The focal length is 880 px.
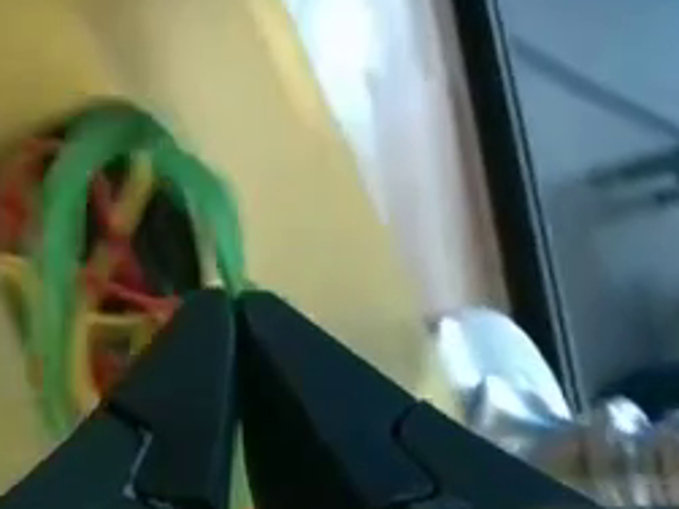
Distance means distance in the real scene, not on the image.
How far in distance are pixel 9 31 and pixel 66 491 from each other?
8.22 inches

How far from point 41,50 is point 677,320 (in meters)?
3.35

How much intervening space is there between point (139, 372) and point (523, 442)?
0.27 m

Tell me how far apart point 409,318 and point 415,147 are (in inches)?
6.89

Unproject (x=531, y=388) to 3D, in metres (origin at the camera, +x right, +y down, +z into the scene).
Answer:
(0.070, 0.050, 0.361)

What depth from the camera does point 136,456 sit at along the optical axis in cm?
6.5

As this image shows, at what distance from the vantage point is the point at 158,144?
9.31 inches

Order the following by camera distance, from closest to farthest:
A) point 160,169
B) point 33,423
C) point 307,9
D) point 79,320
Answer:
point 33,423 < point 79,320 < point 160,169 < point 307,9

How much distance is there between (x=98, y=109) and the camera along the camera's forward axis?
0.23m

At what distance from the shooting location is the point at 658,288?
330.6cm

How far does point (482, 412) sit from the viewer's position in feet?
1.09

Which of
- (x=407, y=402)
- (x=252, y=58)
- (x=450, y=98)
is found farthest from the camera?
(x=450, y=98)

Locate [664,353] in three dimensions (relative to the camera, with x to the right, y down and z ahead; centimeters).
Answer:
(104.3, 31.6, 319.6)

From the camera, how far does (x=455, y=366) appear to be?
33.8 centimetres

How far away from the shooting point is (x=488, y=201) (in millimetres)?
468

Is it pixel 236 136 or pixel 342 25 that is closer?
pixel 236 136

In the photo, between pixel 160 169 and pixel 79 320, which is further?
pixel 160 169

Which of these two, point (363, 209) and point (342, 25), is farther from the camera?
point (342, 25)

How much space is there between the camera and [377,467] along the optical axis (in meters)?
0.07

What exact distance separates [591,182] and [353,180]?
2947mm

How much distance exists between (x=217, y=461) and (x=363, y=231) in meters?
0.19

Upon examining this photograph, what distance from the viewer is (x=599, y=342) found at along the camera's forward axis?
282.1 cm

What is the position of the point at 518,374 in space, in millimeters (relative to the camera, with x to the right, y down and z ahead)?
(66, 46, 364)
